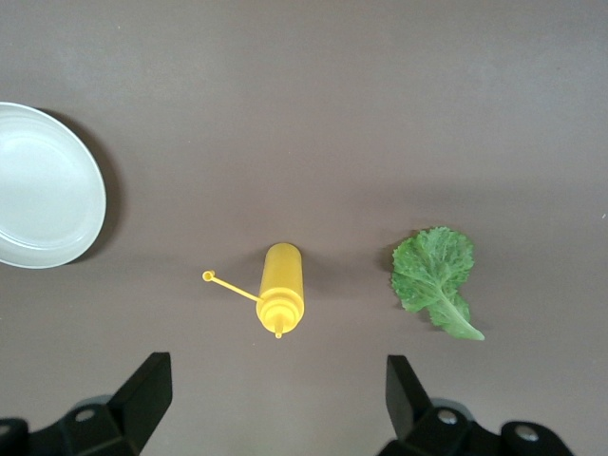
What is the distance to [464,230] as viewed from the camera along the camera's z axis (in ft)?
1.596

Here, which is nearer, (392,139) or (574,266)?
(392,139)

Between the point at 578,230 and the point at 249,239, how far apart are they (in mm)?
441

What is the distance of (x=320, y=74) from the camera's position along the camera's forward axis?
16.76 inches

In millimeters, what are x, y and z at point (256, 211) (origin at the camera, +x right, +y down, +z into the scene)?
(-65, -23, 472)

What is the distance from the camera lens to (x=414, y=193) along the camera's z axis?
1.542ft

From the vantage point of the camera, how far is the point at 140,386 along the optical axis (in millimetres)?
122

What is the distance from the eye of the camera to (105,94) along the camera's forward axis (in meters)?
0.426

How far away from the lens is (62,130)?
1.378 ft

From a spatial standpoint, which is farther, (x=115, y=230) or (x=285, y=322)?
(x=115, y=230)

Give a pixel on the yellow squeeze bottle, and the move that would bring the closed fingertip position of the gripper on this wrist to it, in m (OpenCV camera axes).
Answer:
[281,301], offset (-0.013, 0.008, 0.184)

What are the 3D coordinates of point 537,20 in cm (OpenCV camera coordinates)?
(26.3, -23.8, 41.5)

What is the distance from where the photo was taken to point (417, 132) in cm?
44.8

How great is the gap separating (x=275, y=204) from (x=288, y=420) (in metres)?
0.346

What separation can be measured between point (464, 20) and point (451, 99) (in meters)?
0.085

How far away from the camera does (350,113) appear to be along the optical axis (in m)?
0.439

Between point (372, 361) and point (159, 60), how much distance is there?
1.603ft

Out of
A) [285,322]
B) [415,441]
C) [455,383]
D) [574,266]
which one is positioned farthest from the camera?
[455,383]
